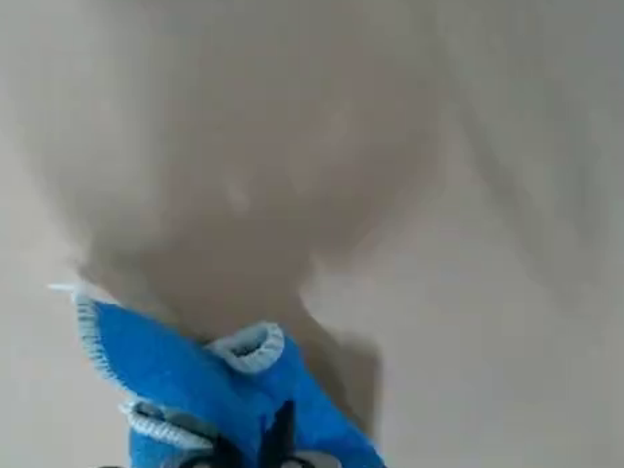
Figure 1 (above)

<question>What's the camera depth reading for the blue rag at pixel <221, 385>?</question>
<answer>Maybe 12.4 cm.</answer>
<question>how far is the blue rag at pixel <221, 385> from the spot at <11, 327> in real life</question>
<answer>The distance is about 9.4 cm.</answer>
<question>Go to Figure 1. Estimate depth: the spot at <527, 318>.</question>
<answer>I'd estimate 18.0 cm.</answer>
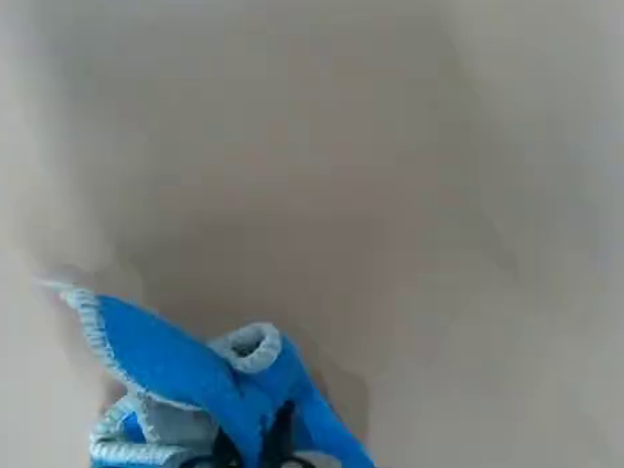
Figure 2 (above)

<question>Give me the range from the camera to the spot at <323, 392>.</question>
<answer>Approximately 17.8 cm.</answer>
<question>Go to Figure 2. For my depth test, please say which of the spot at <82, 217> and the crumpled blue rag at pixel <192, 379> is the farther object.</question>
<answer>the spot at <82, 217></answer>
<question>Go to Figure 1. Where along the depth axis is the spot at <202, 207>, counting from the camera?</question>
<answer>Roughly 16.3 cm from the viewpoint.</answer>
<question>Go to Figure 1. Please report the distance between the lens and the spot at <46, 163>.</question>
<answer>That's 15.7 cm.</answer>
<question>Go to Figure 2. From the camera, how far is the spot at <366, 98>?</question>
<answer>Its depth is about 17.1 cm.</answer>
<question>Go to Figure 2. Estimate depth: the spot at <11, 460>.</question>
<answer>16.5 cm, roughly.</answer>
